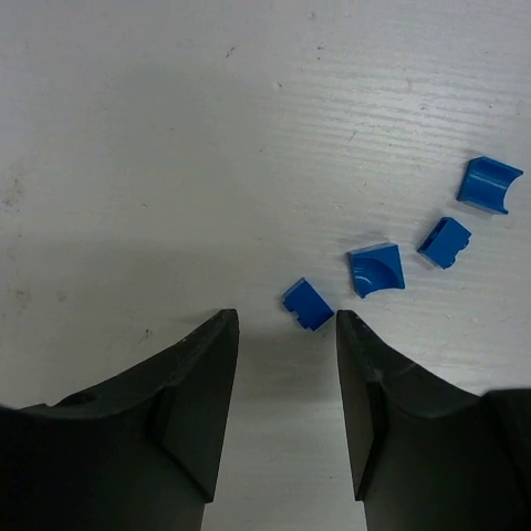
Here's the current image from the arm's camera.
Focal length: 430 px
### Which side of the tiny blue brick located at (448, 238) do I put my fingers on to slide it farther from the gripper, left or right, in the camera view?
Left

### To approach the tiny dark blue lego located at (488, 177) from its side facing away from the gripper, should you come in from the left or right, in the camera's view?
Right

